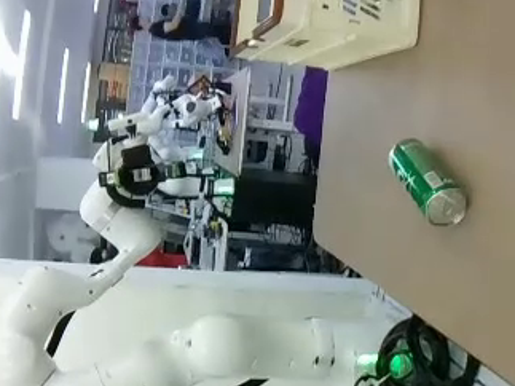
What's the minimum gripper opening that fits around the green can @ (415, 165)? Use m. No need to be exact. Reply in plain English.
To grasp the green can @ (415, 165), the gripper must open about 0.05 metres.
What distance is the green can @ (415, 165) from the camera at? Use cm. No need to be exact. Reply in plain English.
The distance between the lens and the green can @ (415, 165) is 66 centimetres.
